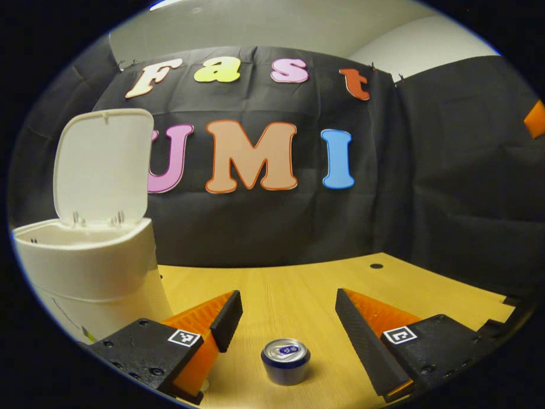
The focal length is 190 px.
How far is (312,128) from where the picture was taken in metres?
0.69

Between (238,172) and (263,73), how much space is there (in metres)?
0.55

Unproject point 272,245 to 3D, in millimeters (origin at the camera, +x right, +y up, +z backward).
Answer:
(-2, -188, -733)

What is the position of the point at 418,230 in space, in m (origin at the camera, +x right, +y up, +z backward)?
(0.658, -0.137, -0.654)

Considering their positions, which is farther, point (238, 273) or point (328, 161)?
point (328, 161)

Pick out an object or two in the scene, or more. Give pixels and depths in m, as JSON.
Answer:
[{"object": "table", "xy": [289, 279], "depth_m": 0.561}]

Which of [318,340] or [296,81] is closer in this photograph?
[318,340]

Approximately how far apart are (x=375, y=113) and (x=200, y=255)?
105.6 centimetres

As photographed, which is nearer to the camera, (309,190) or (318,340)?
(318,340)

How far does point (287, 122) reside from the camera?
2.184 ft

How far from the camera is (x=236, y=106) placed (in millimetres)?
643

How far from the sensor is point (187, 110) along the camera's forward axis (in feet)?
2.01

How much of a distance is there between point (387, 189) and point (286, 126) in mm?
521

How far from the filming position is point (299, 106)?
26.42 inches

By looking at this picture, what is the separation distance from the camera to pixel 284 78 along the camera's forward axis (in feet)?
2.20

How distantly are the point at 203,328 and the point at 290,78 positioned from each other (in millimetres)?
947

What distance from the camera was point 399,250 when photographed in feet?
2.34

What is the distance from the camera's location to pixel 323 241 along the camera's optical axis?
0.76 metres
